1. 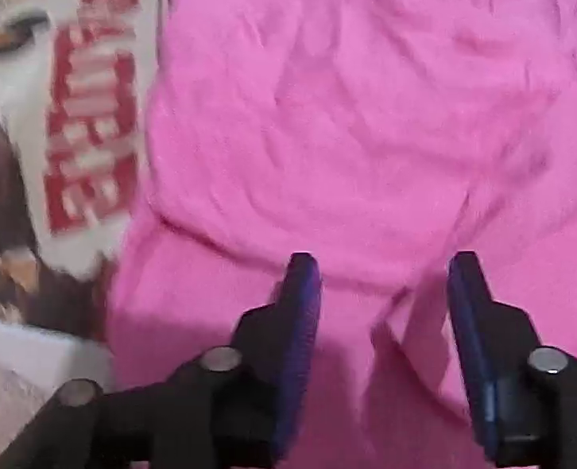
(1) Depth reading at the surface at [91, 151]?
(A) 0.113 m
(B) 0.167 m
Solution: (B)
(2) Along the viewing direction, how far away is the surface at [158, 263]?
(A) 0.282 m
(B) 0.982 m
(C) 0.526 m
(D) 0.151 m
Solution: (D)
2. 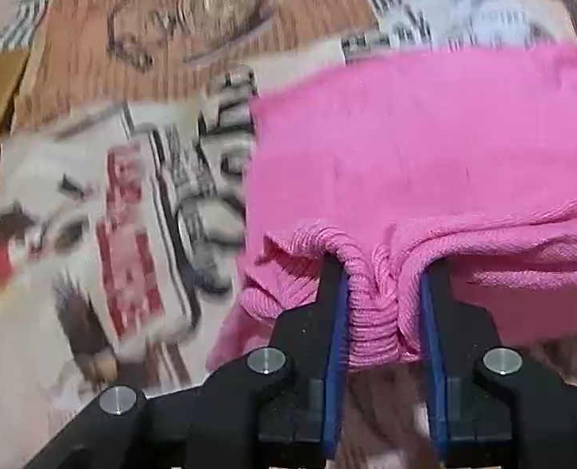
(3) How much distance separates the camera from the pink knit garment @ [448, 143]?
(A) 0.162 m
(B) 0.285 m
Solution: (B)
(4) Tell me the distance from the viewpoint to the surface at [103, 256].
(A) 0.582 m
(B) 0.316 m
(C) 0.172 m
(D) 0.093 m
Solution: (B)
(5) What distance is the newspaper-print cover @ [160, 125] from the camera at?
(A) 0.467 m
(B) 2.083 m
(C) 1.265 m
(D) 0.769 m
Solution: (A)
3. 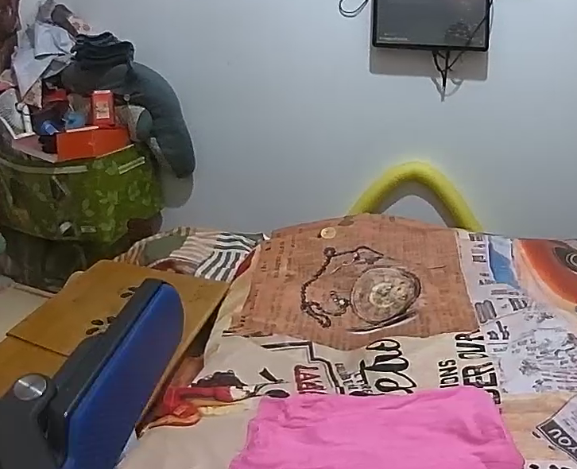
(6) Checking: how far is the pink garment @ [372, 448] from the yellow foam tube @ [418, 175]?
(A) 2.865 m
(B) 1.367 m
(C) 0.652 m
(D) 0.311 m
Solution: (B)
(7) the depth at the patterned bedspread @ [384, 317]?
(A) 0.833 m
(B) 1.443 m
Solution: (A)
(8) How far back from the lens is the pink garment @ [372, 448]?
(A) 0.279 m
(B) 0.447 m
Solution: (B)
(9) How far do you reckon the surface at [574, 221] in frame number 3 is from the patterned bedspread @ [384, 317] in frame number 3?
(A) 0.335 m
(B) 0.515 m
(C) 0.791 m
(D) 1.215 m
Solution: (D)
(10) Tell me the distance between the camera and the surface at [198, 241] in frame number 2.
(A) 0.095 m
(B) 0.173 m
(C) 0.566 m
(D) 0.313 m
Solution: (D)
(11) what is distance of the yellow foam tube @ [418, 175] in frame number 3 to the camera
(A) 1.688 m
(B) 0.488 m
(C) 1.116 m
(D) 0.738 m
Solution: (A)
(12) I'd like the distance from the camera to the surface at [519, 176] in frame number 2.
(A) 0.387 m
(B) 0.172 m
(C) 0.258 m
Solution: (C)
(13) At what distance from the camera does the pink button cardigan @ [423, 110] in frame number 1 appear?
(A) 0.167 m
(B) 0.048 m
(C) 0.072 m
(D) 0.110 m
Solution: (A)
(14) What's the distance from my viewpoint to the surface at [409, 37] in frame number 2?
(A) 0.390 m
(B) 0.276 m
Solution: (A)
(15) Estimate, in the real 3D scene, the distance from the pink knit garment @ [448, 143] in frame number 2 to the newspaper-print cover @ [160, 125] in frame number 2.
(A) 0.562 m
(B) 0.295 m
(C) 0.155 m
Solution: (B)
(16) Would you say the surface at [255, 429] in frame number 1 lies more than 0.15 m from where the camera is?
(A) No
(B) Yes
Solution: (A)
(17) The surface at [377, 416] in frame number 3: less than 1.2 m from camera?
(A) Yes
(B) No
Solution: (A)
